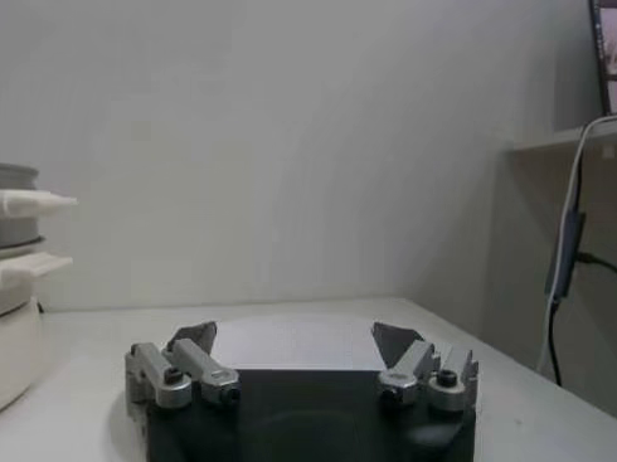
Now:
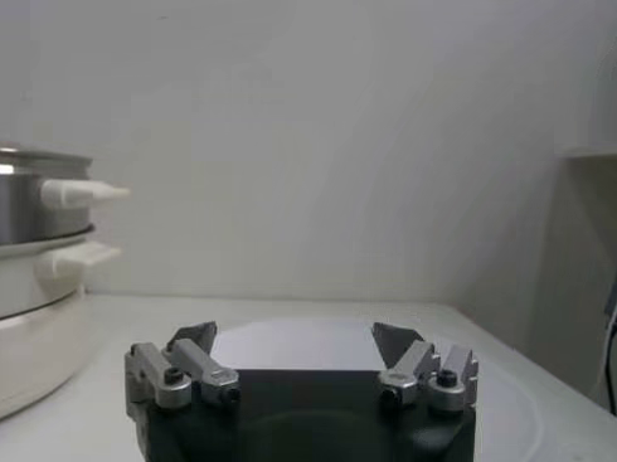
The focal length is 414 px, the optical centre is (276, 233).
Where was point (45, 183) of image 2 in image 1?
out of view
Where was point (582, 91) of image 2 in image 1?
[512, 89]
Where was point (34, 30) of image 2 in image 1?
out of view
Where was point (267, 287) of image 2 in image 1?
[229, 292]
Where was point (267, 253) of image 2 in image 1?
[227, 258]
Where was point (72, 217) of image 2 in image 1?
[18, 227]
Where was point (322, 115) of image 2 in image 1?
[273, 120]
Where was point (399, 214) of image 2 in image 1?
[353, 212]
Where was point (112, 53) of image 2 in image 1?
[58, 66]
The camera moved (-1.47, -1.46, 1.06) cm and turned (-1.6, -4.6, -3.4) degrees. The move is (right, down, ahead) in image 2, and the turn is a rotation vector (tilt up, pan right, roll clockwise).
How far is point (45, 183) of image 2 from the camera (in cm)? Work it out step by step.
Match in image 1: out of view, so can't triangulate
Depth ≈ 34.0 cm
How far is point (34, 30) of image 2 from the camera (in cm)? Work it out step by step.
Match in image 1: out of view, so can't triangulate
Depth ≈ 66.3 cm
